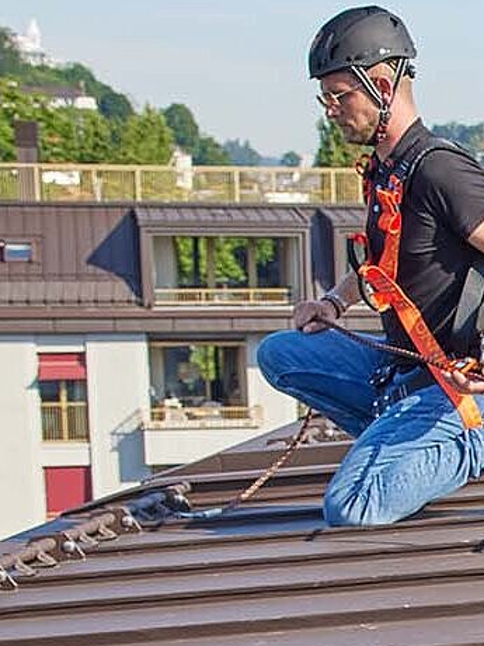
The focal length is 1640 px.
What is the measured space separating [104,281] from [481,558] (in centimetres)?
3321

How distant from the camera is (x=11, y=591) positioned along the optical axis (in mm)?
5403

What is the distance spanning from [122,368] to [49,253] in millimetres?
3124

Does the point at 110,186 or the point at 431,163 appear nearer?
the point at 431,163

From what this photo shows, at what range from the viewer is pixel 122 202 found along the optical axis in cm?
3792

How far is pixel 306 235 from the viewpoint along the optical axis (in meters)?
38.6

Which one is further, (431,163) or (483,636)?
(431,163)

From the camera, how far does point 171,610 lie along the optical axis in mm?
4799

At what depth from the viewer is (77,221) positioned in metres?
37.8

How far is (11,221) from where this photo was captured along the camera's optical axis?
124 ft

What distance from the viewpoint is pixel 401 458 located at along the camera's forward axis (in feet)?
18.5

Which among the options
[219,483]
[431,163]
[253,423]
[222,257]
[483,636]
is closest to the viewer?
[483,636]

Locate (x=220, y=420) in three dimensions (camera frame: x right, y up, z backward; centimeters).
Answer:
(-47, -221, -3708)

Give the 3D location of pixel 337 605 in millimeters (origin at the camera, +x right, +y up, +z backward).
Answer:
(268, -796, -4590)

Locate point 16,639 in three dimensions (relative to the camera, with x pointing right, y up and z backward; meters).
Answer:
(-0.63, -0.88, -4.56)

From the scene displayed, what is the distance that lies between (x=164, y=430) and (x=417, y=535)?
103 ft

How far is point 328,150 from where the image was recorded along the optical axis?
76.1 meters

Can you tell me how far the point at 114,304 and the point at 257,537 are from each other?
32.1m

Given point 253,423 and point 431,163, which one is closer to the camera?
point 431,163

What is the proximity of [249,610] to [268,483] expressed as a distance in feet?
7.63

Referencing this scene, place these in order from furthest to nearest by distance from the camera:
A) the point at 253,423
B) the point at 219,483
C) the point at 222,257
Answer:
the point at 222,257
the point at 253,423
the point at 219,483

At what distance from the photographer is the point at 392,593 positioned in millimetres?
4664

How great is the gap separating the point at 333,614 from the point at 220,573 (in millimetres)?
854
